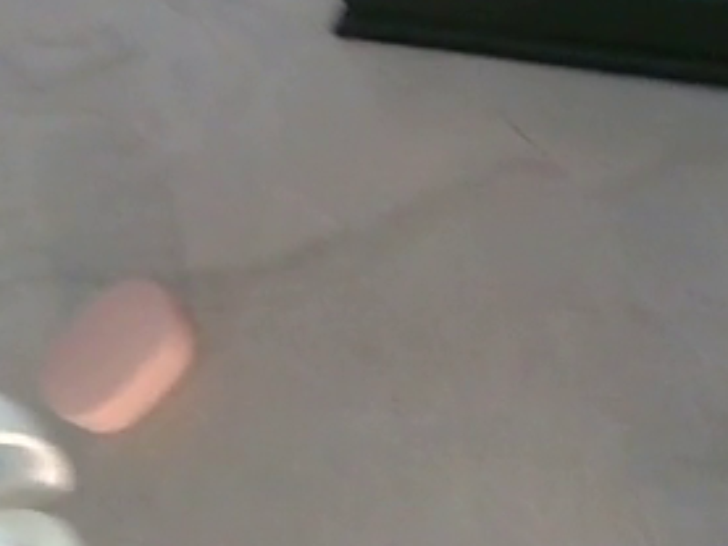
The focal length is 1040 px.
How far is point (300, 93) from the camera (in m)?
0.426
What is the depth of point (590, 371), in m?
0.335
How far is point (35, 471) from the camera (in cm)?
15.3
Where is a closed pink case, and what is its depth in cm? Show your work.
Position in the image: (116, 353)
Opposite edges: (62, 415), (177, 300)
Span in the image = √((177 - 62)² + (415 - 300)²) = 163 px
Physical span ≈ 5.8 cm
Depth = focal length · physical span / span in the image = 1040 · 5.8 / 163 = 37.0 cm
